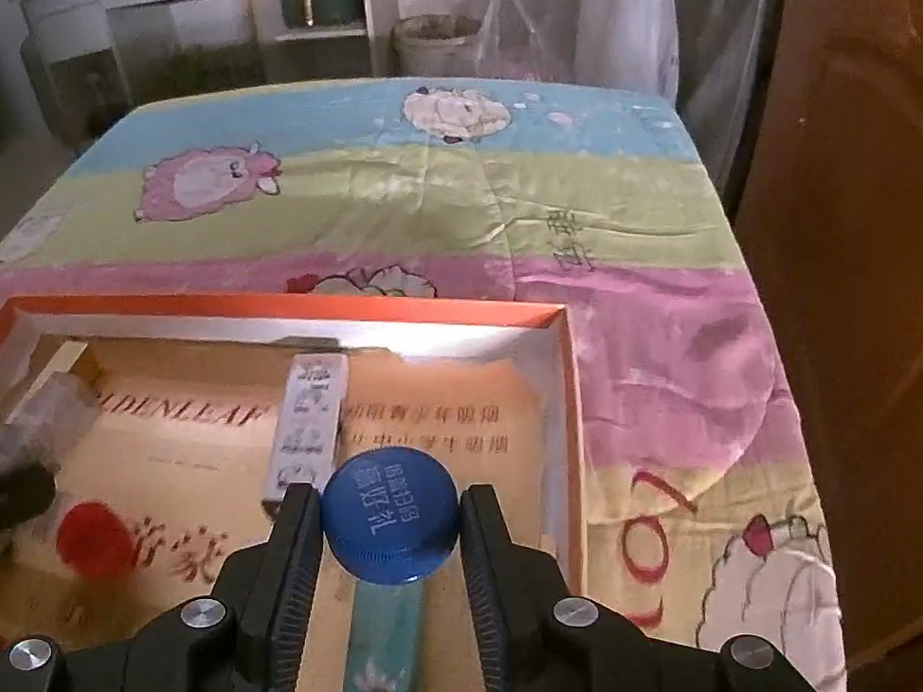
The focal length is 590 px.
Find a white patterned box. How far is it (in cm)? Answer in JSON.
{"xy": [309, 427], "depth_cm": 22.7}
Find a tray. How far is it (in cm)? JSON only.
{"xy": [572, 450], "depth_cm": 19.5}
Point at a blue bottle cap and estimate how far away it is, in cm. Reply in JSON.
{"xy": [389, 517], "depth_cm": 11.5}
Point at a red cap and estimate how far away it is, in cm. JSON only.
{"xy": [94, 540], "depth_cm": 19.6}
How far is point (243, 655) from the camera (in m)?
0.074
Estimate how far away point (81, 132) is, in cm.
183.1
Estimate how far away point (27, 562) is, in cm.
20.3
